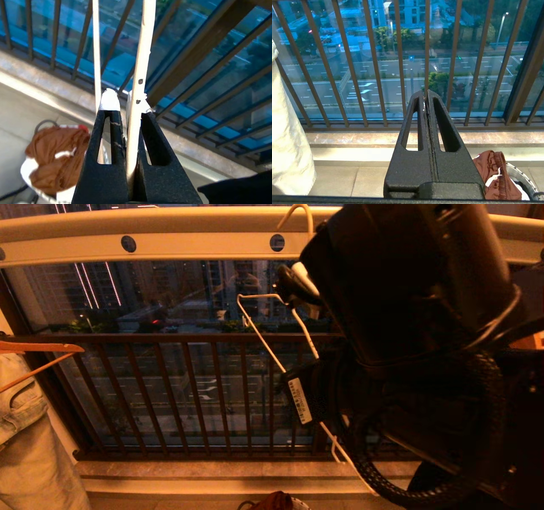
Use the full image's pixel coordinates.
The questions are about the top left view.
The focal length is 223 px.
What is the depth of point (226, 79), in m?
0.88
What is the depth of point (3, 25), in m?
1.12
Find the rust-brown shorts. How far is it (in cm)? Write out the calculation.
Location: (54, 159)
Edge pixels: (44, 192), (62, 127)
Size in pixels = √((62 - 44)² + (192 - 127)²) = 67 px
Real size ≈ 27.9 cm
Distance from the camera = focal length · real size / size in pixels = 223 · 27.9 / 67 = 92.9 cm
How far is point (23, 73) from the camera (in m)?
1.21
